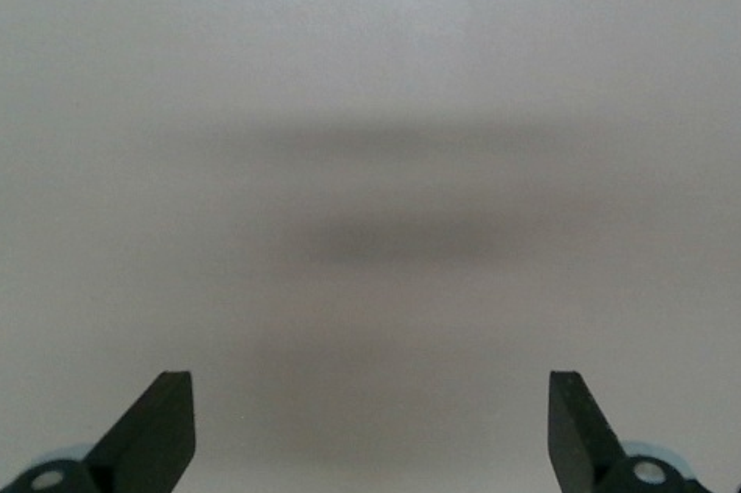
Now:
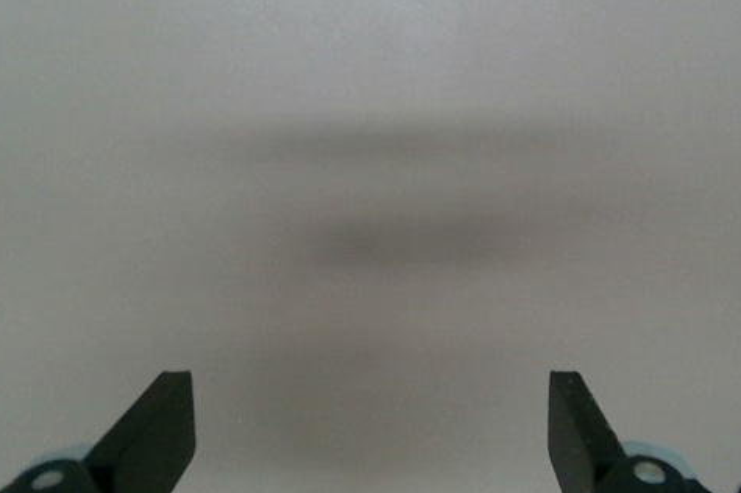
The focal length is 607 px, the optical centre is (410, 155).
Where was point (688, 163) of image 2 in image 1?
[695, 162]
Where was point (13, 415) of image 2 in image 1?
[11, 413]
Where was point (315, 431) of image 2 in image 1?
[318, 430]
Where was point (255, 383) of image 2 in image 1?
[257, 381]
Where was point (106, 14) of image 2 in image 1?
[111, 7]
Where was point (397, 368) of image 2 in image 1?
[400, 367]
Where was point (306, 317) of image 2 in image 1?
[310, 315]
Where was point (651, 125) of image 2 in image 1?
[658, 124]
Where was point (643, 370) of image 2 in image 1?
[647, 370]
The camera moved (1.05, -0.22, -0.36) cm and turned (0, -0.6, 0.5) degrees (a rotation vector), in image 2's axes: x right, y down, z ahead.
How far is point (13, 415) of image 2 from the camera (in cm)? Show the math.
In image 1: (11, 413)
Lens distortion: small
With the camera's turn undone = (11, 413) rotated by (0, 0.6, -0.5) degrees = (22, 415)
Parallax in x = 22 - 13 = 9 px, too small to triangulate
Depth ~ 55.2 cm
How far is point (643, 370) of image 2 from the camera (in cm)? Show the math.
In image 1: (647, 370)
Lens distortion: small
With the camera's turn undone = (647, 370) rotated by (0, 0.6, -0.5) degrees = (656, 369)
Parallax in x = 656 - 643 = 13 px
Pixels from centre = 656 - 410 = 246 px
Depth = (focal length * move right - pixels from centre * move ahead) / parallax = (607 * 1.05 - 246 * (-0.36)) / 13 = (637.35 - (-88.56)) / 13 = 725.91 / 13 = 55.8 cm
